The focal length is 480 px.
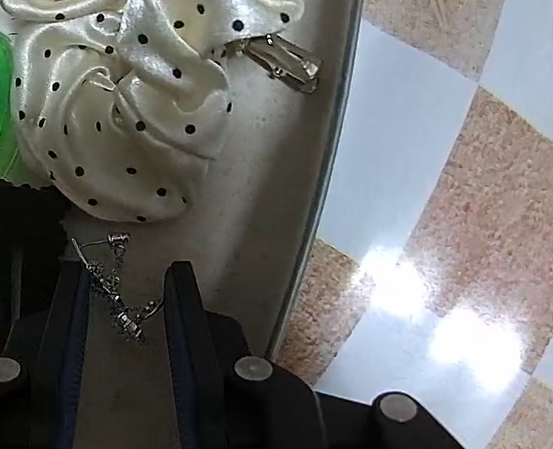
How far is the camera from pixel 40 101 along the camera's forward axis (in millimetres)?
113

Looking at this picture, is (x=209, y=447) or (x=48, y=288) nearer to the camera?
(x=209, y=447)

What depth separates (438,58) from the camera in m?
0.142

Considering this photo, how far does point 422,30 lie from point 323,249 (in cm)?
7.6

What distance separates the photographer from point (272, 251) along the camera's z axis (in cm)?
13.3

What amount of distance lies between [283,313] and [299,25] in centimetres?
8.5

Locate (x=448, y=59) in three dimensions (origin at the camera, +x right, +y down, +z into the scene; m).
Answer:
(0.058, -0.049, 0.142)

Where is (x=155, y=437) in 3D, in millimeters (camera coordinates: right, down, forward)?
(-31, 63, 130)

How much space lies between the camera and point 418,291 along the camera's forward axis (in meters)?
0.138

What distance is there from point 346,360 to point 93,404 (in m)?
0.074

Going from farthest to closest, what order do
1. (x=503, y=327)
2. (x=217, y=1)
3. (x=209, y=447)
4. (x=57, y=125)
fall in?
1. (x=503, y=327)
2. (x=57, y=125)
3. (x=217, y=1)
4. (x=209, y=447)

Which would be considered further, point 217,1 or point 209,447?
point 217,1

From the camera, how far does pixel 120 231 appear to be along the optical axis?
0.131m

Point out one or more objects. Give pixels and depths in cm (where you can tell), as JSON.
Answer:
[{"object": "silver chain earring", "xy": [128, 323]}, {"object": "shallow white box", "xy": [280, 171], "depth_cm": 13.4}, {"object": "checkered tablecloth", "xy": [529, 15]}, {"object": "black scrunchie", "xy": [11, 250], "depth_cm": 12.2}, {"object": "dotted cream scrunchie", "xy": [137, 46], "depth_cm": 9.8}]

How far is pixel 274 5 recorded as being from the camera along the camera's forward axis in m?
0.097

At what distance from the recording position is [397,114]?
5.54 inches

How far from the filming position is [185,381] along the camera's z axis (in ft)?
0.270

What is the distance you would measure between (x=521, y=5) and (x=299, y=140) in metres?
0.099
